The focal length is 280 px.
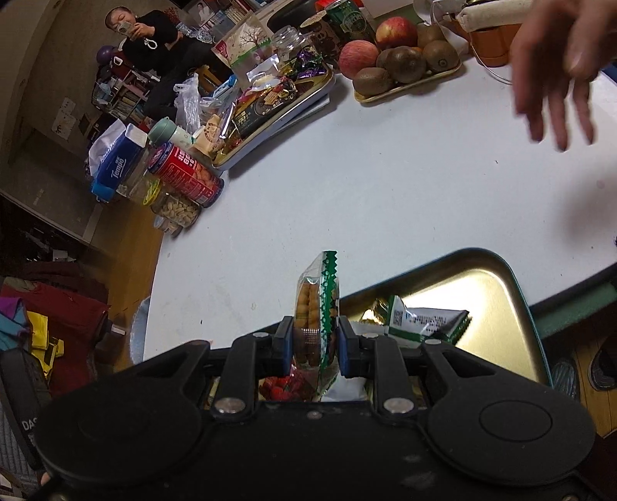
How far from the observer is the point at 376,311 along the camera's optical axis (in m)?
0.251

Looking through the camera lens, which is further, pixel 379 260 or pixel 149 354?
pixel 149 354

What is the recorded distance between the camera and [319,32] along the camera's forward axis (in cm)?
43.2

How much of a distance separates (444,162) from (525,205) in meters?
0.110

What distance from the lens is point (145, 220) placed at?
2.038 m

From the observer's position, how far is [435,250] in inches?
10.41

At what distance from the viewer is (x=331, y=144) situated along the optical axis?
0.427 metres

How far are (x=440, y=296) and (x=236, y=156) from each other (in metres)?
0.448

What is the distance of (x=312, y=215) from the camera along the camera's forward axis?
15.09 inches

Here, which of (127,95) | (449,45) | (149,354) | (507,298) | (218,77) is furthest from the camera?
(127,95)

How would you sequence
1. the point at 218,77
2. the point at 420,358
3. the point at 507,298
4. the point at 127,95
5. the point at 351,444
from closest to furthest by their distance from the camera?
the point at 351,444
the point at 420,358
the point at 507,298
the point at 218,77
the point at 127,95

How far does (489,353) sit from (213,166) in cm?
56.3

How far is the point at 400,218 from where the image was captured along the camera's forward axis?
30.3 cm

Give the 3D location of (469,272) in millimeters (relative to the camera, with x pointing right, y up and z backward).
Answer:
(133, -17, -225)

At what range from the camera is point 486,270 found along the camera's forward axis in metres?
0.214

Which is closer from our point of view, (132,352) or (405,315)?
(405,315)

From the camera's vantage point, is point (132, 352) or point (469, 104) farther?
point (132, 352)

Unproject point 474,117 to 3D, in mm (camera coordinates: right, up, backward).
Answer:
(197, 168, -293)

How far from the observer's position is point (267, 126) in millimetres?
480

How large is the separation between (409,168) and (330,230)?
0.124 metres

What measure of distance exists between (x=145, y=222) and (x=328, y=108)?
6.900 feet

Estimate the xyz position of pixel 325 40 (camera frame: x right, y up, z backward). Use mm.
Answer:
(18, 409, -447)

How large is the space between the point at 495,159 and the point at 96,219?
481.6cm
